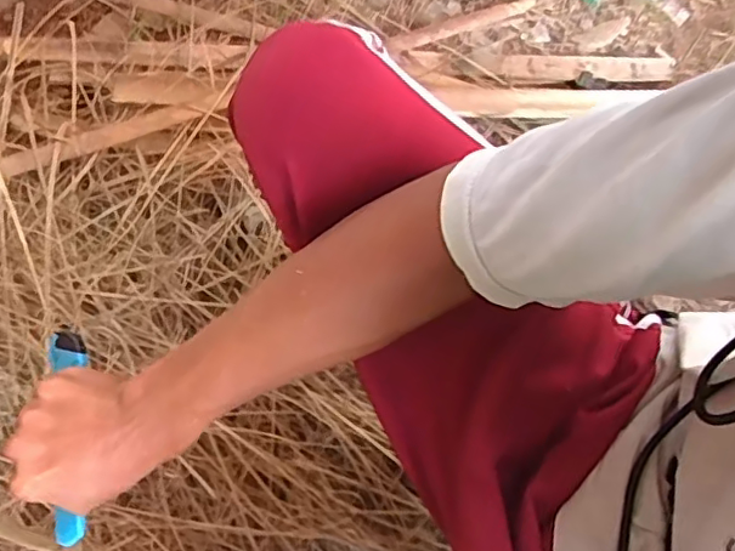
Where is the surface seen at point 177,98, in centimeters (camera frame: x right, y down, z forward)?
(-22.5, -20.9, 78.9)

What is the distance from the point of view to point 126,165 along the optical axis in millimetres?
771

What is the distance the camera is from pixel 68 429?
423 millimetres

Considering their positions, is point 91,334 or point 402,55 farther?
point 402,55

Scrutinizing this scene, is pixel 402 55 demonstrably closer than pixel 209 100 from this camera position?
No

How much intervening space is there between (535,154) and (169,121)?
0.545 meters

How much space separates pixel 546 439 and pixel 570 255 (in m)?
0.215

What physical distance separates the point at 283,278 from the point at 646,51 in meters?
0.741

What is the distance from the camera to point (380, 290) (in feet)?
1.242

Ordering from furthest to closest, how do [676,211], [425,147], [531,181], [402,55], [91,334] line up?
[402,55] > [91,334] > [425,147] > [531,181] > [676,211]

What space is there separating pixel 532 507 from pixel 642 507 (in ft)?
0.231

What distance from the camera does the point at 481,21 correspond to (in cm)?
88.5

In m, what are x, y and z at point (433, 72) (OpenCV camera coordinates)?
(0.082, -0.256, 0.858)

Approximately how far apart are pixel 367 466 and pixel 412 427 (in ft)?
1.070

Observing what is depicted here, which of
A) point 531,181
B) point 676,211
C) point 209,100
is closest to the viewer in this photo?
point 676,211

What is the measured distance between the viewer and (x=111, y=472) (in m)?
0.429

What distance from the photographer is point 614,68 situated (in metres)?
0.914

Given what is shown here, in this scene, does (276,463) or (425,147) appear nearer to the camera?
(425,147)

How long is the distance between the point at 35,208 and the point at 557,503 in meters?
0.597

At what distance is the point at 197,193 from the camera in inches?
31.32

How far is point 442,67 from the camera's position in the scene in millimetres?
867

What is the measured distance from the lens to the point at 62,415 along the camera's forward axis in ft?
1.394

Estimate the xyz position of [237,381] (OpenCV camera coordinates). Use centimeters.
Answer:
(-7.9, 6.5, 40.9)
